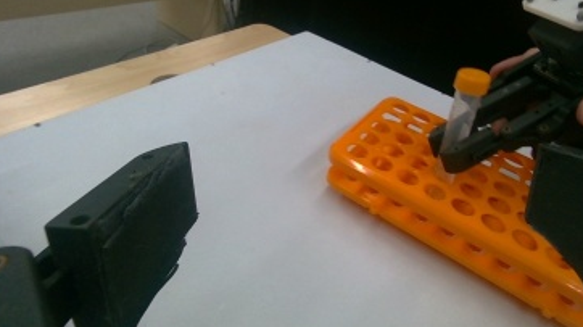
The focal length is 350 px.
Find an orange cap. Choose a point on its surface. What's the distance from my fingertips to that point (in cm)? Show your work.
Where the fingertips would meet: at (354, 156), depth ≈ 11.2 cm
Orange cap: at (472, 81), depth ≈ 22.8 cm
Ahead = object depth − fingertip depth = 22.8 − 11.2 = 11.6 cm
Right of the fingertips ≈ 8.8 cm
Down from the fingertips ≈ -4.7 cm
Distance = √(ahead² + right² + down²) = √(11.6² + 8.8² + (-4.7)²) = 15.3 cm
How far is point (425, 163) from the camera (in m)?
0.29
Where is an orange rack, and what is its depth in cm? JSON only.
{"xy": [463, 215], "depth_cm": 24.9}
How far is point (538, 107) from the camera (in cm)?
24.2
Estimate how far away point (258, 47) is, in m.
0.55
